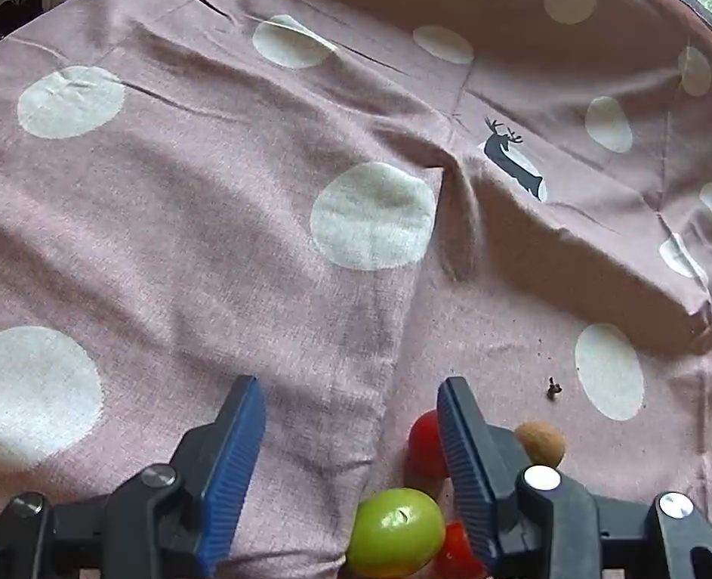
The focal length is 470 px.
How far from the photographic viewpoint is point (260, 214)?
22.1 centimetres

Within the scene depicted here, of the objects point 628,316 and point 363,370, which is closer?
point 363,370

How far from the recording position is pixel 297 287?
0.664 ft

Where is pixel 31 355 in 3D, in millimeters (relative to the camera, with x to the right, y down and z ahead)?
(-129, 28, 150)

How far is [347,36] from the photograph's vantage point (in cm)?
36.3

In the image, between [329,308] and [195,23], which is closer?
[329,308]

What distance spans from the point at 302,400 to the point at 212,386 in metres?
0.035

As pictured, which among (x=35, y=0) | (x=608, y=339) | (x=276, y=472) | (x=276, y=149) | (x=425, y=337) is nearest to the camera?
(x=276, y=472)

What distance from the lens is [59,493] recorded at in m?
0.117

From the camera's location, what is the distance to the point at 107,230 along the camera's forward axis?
191 mm

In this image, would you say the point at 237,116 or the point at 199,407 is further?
the point at 237,116

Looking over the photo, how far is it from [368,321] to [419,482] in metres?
0.073

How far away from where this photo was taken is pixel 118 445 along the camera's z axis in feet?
0.458

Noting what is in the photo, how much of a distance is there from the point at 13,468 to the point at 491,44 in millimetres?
527

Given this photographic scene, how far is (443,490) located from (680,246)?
33.8 cm

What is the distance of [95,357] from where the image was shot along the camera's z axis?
0.536ft

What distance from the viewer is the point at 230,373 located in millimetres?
170

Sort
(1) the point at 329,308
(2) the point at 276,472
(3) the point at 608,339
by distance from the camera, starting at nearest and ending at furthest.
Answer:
1. (2) the point at 276,472
2. (1) the point at 329,308
3. (3) the point at 608,339

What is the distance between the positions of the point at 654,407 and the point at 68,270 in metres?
0.350

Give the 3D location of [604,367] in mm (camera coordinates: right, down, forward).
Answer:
(158, 51, 263)

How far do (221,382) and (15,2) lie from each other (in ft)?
4.075

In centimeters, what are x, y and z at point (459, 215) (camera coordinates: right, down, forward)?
(5.8, -4.2, 25.3)

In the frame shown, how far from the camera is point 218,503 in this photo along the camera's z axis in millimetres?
78
